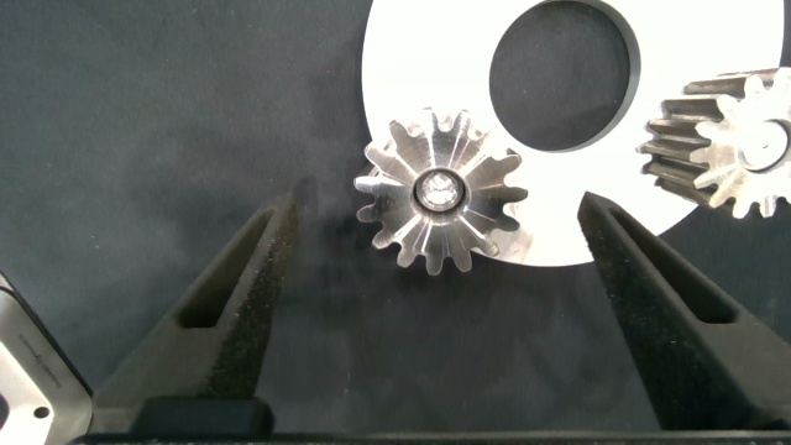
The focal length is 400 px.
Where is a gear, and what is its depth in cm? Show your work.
Position in the image: (435, 177)
Edge pixels: (378, 144), (491, 238)
Apparent span = √((491 - 378)² + (238 - 144)²) = 147 px
Actual span ≈ 4.1 cm
Depth = focal length × actual span / apparent span = 400 × 4.1 / 147 = 11.2 cm
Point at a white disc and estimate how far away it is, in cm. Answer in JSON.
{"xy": [696, 38], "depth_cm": 12.7}
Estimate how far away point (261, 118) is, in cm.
14.9
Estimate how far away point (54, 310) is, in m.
0.18
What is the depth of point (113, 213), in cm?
16.4
